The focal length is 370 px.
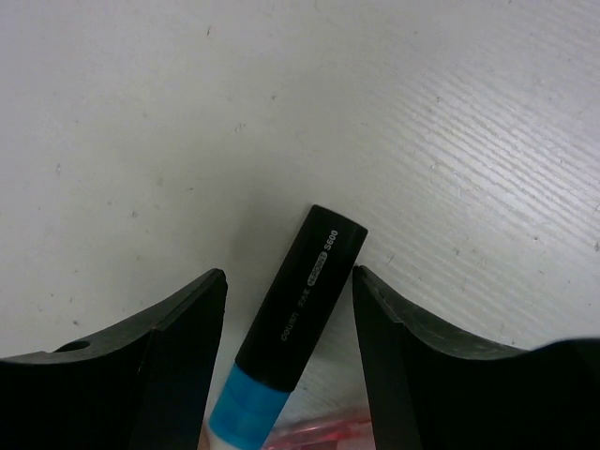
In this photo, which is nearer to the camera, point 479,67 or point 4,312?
point 479,67

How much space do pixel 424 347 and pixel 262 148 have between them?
0.108 m

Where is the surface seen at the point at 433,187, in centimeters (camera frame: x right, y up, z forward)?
(5.1, 1.6, 14.4)

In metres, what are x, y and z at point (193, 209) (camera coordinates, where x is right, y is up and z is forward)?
(-0.047, 0.008, 0.161)

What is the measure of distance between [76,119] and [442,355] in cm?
17.9

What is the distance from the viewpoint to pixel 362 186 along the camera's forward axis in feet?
0.486

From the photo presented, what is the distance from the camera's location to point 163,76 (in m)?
0.157

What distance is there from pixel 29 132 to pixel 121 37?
0.063 meters

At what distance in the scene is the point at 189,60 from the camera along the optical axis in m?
0.155

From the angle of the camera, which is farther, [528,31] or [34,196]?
[34,196]

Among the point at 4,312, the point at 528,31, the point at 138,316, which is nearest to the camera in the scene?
the point at 138,316

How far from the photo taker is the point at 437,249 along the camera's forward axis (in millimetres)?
146

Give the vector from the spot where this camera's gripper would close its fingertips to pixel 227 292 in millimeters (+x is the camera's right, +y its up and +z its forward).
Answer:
(-27, -9, 13)

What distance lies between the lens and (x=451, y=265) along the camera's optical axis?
0.477ft

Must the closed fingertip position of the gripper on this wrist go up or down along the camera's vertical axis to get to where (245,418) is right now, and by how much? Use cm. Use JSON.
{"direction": "down", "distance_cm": 5.6}

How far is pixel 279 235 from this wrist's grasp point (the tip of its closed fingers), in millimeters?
18

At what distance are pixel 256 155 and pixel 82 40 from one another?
9.4 cm

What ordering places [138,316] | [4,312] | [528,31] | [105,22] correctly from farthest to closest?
[4,312]
[105,22]
[528,31]
[138,316]

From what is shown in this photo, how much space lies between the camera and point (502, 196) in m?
0.140

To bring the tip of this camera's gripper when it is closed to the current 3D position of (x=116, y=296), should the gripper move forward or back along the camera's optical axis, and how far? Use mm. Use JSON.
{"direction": "forward", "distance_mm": 23}

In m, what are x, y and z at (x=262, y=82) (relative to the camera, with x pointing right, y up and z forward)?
(-0.016, 0.059, 0.151)

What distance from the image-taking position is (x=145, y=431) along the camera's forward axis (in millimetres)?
74

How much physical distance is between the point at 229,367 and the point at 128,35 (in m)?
0.152

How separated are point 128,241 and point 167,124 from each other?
0.056 metres

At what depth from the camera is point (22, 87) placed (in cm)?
16.9

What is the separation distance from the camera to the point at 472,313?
145 millimetres
